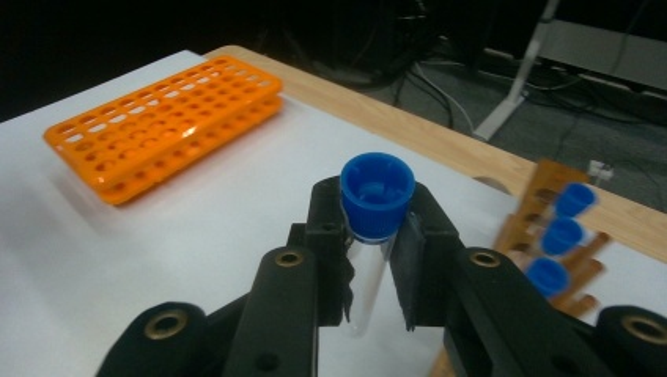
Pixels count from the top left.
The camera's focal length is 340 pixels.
How far from the camera would you say the spot at column 117, row 57 is, in centimetres? Tell me briefly. 105 centimetres from the camera.
how far is the spot at column 408, row 300 from the spot at column 598, row 98 in real life
[centimetres] Tell me briefly. Somewhere around 207 centimetres.
Estimate the distance that separates the spot at column 117, row 57 and the spot at column 395, row 54. [centimetres] Tell me briefly. Just about 120 centimetres.
Camera-to-spot at column 140, row 27 range, in centimetres? Tell me briefly. Maybe 110 centimetres.
